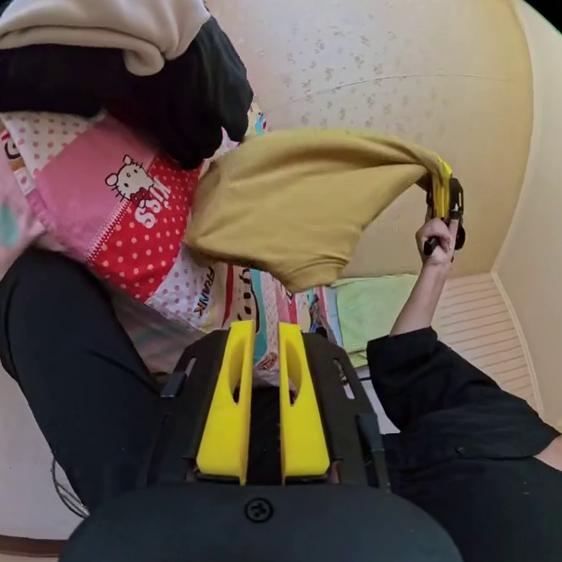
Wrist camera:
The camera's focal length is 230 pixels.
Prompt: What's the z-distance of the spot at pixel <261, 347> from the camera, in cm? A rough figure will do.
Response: 49 cm

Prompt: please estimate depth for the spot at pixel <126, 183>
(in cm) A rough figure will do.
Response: 24 cm

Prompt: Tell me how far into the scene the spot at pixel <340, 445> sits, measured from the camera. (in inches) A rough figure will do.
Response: 2 in

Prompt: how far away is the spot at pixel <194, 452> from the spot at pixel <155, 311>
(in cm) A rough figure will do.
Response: 30 cm

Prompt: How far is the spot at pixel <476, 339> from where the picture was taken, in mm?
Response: 1952 mm

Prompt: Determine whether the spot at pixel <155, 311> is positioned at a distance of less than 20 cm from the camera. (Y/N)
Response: N

